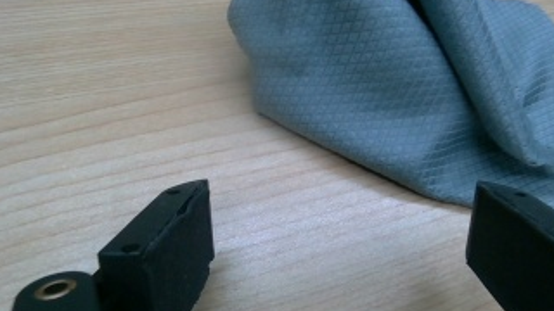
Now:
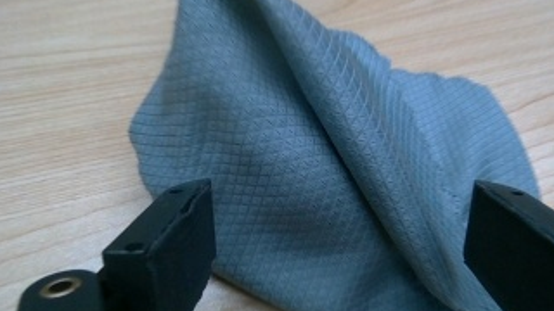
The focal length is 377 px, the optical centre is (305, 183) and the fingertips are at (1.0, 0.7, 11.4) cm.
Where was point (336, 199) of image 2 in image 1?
[426, 59]
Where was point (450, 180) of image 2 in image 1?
[512, 75]
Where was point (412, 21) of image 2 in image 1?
out of view
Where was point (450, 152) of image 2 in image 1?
[510, 55]
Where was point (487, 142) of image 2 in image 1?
[543, 47]
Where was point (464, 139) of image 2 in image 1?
[522, 44]
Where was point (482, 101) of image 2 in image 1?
[535, 17]
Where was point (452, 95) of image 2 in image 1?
[507, 12]
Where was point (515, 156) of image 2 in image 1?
out of view
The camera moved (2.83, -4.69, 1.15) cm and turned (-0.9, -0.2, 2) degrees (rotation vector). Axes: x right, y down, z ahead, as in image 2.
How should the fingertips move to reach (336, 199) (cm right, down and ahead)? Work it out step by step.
Match in image 1: (426, 59)
Lens distortion: small
With the camera's turn undone = (426, 59) rotated by (0.9, 0.2, -2) degrees = (424, 48)
Parallax in y = 48 − 199 = -151 px
Pixels from centre = 48 − 183 = -135 px
Depth = (focal length × move down − pixels from centre × move ahead) ÷ parallax = (377 × (-4.69) − (-135) × 1.15) ÷ (-151) = (-1768.13 − (-155.25)) ÷ (-151) = -1612.88 ÷ (-151) = 10.7 cm
Right of the camera = (x − centre x) × depth ÷ focal length = (336 − 305) × 10.7 ÷ 377 = 0.9 cm
Down from the camera = (y − centre y) × depth ÷ focal length = (199 − 183) × 10.7 ÷ 377 = 0.5 cm
Offset = (right, down, depth) − fingertips = (0.9, 0.5, 10.7) − (1.0, 0.7, 11.4) = (-0.1, -0.2, -0.7) cm
Between the fingers? yes
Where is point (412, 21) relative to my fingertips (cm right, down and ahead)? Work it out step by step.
Match in image 1: out of view, so can't triangulate
Estimated depth ≈ 20.2 cm
Right of the camera = (x − centre x) × depth ÷ focal length = (412 − 305) × 20.2 ÷ 377 = 5.7 cm
Down from the camera = (y − centre y) × depth ÷ focal length = (21 − 183) × 20.2 ÷ 377 = -8.7 cm
Offset = (right, down, depth) − fingertips = (5.7, -8.7, 20.2) − (1.0, 0.7, 11.4) = (4.7, -9.4, 8.8) cm
Between the fingers? no
